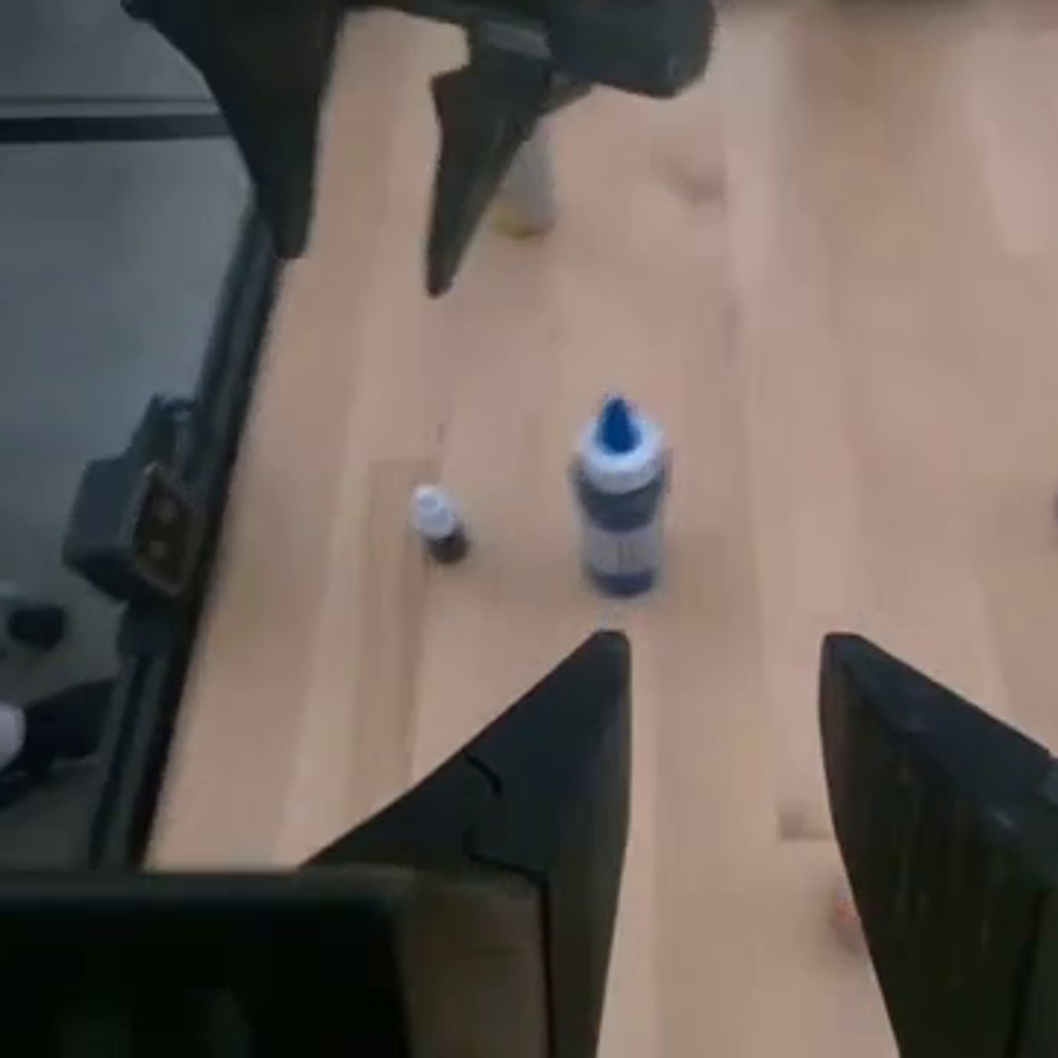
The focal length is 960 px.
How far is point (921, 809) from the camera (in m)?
0.079
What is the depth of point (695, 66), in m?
0.233
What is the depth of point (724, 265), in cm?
49.9
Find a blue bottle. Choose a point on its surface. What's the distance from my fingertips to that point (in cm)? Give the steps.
Where the fingertips would meet: pixel (737, 691), depth ≈ 10.9 cm
Blue bottle: pixel (621, 468), depth ≈ 33.0 cm
Forward = object depth − fingertip depth = 33.0 − 10.9 = 22.1 cm
Right of the fingertips ≈ -1.8 cm
Down from the fingertips ≈ -3.9 cm
Straight-line distance = √(forward² + right² + down²) = √(22.1² + (-1.8)² + (-3.9)²) = 22.5 cm
